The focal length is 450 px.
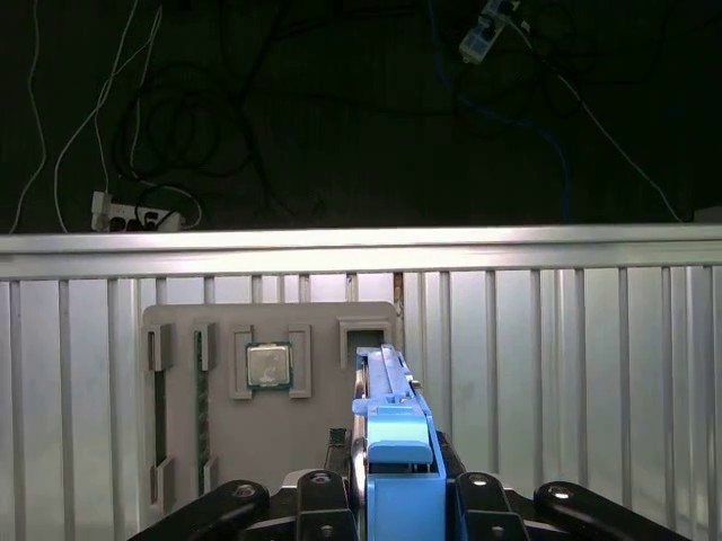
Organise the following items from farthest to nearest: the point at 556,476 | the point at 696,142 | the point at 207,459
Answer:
the point at 696,142 > the point at 556,476 > the point at 207,459

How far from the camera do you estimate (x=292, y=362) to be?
360 millimetres

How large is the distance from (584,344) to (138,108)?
4.087 ft

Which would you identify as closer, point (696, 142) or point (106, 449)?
point (106, 449)

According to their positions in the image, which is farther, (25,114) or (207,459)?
(25,114)

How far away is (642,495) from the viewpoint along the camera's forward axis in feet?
1.288

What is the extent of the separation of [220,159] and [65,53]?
50.6 cm

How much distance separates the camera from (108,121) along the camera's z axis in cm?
119.3

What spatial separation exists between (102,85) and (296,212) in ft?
2.059

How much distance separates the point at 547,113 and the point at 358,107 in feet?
1.755

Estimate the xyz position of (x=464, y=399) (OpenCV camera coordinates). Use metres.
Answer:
(0.089, 0.107, 0.385)

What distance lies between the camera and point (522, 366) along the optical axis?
38.8cm

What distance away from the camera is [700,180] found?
1.276m

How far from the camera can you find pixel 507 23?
123.6 centimetres

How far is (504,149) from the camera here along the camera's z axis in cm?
124.3

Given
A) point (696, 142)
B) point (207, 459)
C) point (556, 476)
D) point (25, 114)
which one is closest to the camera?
point (207, 459)

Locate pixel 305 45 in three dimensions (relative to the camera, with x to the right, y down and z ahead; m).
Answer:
(-0.152, -0.628, 1.204)

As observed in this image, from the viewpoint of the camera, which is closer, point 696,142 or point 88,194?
point 88,194

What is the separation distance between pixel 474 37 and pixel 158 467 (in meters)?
1.288

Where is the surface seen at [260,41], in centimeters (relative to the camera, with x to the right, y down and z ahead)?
(-27.4, -63.9, 120.0)

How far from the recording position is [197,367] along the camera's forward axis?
34.2 centimetres

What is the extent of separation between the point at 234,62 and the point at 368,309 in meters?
1.085

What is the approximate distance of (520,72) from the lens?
1.242m
